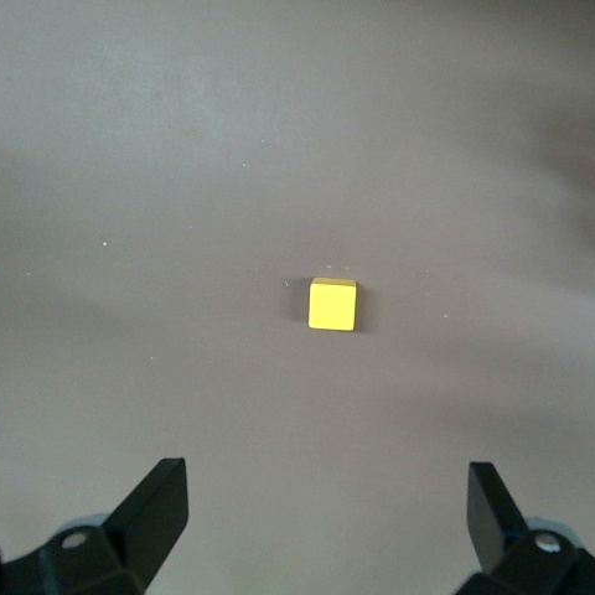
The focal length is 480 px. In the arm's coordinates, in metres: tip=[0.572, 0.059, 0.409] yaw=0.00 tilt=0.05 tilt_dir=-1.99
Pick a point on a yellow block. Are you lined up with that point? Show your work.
Yellow block: pixel (331, 303)
Spot straight below the gripper: (358, 293)
Error right in the picture ≈ -0.027 m
Error up in the picture ≈ -0.002 m
Picture right, in the arm's axes = (cos(yaw), sin(yaw)) = (cos(0.00), sin(0.00)) = (1.000, 0.000)
Picture up, in the arm's axes = (-sin(yaw), cos(yaw)) = (0.000, 1.000)
Move = error right × picture right + error up × picture up = -0.027 × (1.000, 0.000) + (-0.002) × (0.000, 1.000) = (-0.027, -0.002) m
Target = tip + move = (0.572, 0.059) + (-0.027, -0.002) = (0.545, 0.057) m
Length of the move = √((-0.027)² + (-0.002)²) = 0.027 m
Lined up (within 0.02 m)? 0.027 ≥ 0.02, so no
